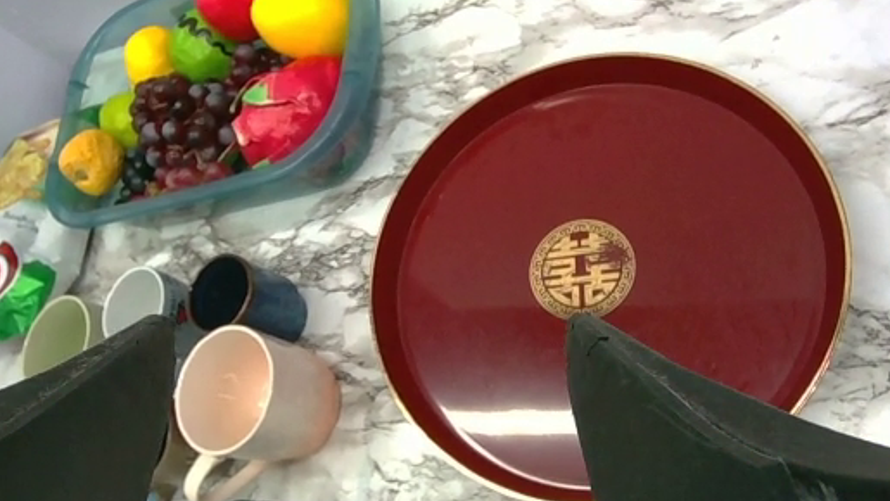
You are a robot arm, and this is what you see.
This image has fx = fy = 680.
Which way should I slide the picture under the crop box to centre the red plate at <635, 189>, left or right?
Left
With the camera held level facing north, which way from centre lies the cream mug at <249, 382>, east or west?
West
